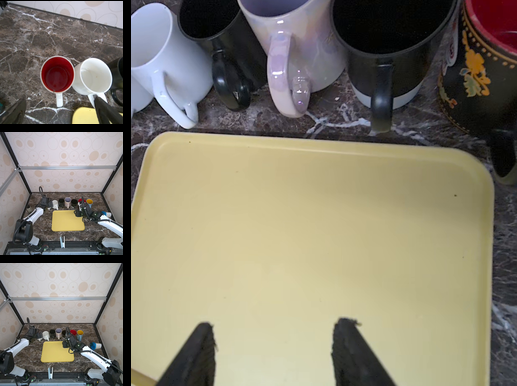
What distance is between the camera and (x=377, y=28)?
0.27 m

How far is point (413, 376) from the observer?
0.25 meters

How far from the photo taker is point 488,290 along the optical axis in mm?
249

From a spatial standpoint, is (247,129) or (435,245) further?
(247,129)

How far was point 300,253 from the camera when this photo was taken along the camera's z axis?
0.29m

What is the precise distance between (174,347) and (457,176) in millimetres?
325

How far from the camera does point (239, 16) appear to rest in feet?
0.80

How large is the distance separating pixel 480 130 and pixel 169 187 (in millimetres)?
335

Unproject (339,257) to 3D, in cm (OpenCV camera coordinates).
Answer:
(1.1, 5.7, 28.0)

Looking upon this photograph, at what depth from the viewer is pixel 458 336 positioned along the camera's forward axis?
0.834 ft

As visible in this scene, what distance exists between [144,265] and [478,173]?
364 mm

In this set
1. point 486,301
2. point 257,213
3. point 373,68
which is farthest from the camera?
point 257,213

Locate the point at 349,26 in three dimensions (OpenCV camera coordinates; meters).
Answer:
(0.020, -0.136, 0.246)

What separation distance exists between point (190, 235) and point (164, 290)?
2.59 inches

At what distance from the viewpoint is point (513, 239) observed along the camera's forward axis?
0.26 metres

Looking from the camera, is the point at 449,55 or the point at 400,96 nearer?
the point at 449,55

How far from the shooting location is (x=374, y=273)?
0.895ft

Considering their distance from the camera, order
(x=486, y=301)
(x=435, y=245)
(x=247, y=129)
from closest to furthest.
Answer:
1. (x=486, y=301)
2. (x=435, y=245)
3. (x=247, y=129)

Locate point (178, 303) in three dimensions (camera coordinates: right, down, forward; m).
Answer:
(-0.163, 0.116, 0.299)

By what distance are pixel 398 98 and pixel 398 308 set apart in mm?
176

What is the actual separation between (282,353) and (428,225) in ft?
0.57

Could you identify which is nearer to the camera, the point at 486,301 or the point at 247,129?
the point at 486,301

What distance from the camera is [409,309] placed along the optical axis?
263mm
